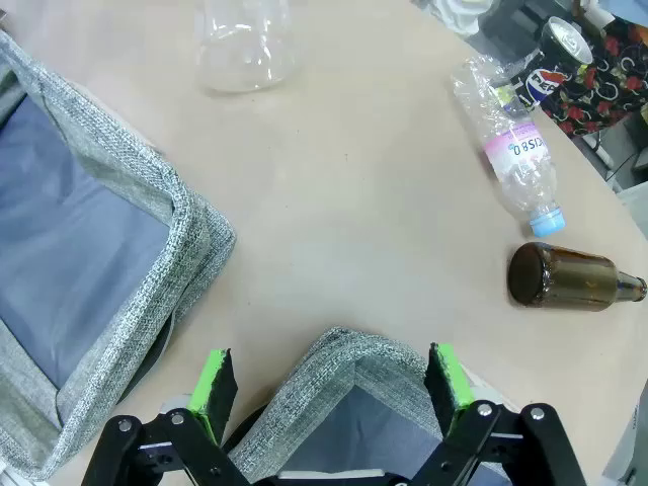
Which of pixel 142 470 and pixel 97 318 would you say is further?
pixel 97 318

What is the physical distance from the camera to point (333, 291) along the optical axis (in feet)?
0.89

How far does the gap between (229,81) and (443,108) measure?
0.20 meters

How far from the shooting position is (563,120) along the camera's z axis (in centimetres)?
78.5

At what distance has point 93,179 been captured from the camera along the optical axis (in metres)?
0.25

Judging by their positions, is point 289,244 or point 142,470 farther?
point 289,244

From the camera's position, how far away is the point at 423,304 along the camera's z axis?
278mm

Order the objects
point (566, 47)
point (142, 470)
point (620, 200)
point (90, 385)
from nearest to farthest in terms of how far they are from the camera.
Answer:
1. point (142, 470)
2. point (90, 385)
3. point (566, 47)
4. point (620, 200)

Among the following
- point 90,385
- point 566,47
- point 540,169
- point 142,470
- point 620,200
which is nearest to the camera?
point 142,470

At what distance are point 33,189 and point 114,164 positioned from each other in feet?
0.53

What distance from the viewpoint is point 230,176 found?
27.2 centimetres

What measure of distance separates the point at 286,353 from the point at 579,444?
330mm

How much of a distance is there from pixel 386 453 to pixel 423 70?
34.1 centimetres

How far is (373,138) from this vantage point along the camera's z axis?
29.4 cm

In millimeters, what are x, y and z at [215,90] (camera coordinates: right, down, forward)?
(-93, -137, 281)

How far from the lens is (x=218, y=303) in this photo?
0.26m

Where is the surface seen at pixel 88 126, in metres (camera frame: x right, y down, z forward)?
(-0.123, -0.065, 0.154)

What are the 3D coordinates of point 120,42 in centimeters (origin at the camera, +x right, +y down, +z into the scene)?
(-19.9, -20.5, 27.6)

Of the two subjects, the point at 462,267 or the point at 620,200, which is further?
the point at 620,200

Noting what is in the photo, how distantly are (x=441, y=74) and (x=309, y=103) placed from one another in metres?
0.14

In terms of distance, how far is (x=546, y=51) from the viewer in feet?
0.79

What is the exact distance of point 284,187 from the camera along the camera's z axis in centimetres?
27.6

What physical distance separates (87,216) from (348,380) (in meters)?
0.24
